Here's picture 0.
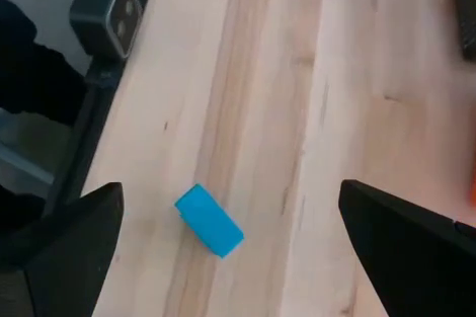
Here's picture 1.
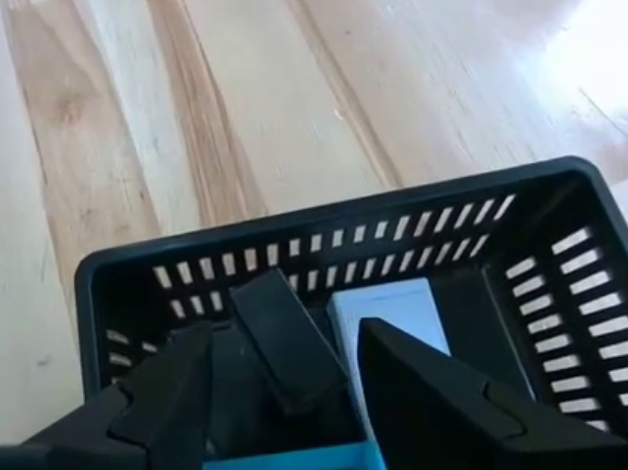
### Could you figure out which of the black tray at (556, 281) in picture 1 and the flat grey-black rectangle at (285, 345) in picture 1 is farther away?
black tray

